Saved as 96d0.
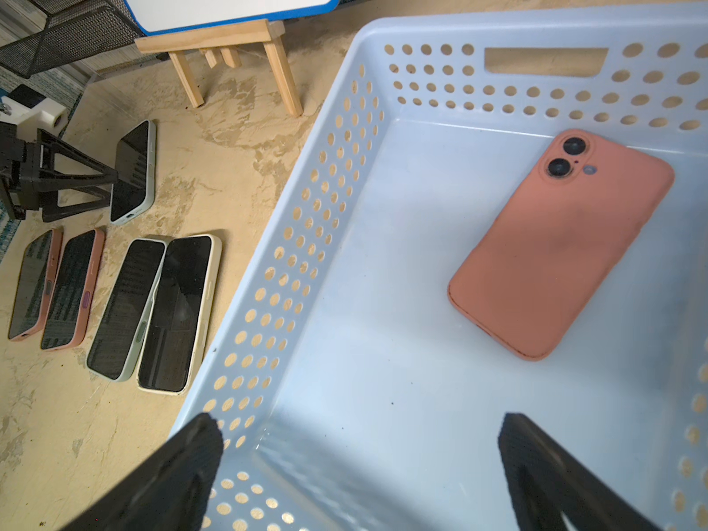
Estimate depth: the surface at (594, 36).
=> The camera is separated from the surface at (594, 36) by 16.2 centimeters.
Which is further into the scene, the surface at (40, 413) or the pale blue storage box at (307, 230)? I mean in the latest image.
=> Given the surface at (40, 413) and the pale blue storage box at (307, 230), the farther one from the lens is the surface at (40, 413).
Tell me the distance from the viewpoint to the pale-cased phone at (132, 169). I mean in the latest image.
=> The depth of the pale-cased phone at (132, 169) is 43.8 centimeters.
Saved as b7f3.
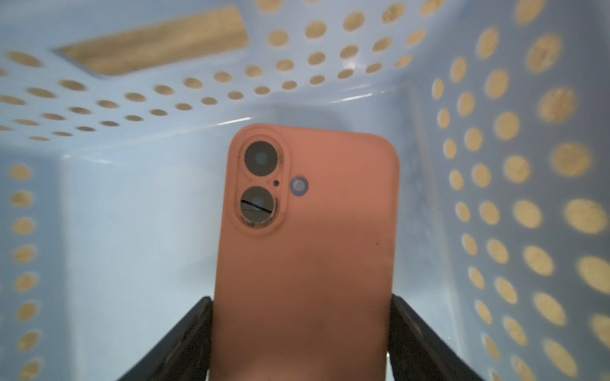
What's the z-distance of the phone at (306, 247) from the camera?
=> The phone at (306, 247) appears at a camera distance of 7.8 centimeters.
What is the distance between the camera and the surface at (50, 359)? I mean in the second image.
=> The surface at (50, 359) sits 12.5 centimeters from the camera.
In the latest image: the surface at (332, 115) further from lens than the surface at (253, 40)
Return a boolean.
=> true
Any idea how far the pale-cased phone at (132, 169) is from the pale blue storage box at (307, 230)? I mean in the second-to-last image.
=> Between the pale-cased phone at (132, 169) and the pale blue storage box at (307, 230), the distance is 36.8 centimeters.
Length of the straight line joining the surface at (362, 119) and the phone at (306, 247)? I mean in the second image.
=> The real-world distance between the surface at (362, 119) and the phone at (306, 247) is approximately 8.6 centimeters.
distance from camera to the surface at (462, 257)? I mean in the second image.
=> The camera sees the surface at (462, 257) at a depth of 11.2 centimeters.
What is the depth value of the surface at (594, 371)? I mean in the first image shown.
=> By my estimate, the surface at (594, 371) is 18.1 centimeters from the camera.
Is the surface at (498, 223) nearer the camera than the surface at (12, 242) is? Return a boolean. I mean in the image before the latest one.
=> true
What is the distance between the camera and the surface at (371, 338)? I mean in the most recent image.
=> The depth of the surface at (371, 338) is 7.7 centimeters.
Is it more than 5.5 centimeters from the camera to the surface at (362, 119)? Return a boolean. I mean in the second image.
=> true
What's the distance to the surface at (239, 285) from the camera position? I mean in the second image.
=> The surface at (239, 285) appears at a camera distance of 7.7 centimeters.
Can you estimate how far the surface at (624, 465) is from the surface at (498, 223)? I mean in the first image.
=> The distance of the surface at (498, 223) from the surface at (624, 465) is about 15.0 centimeters.
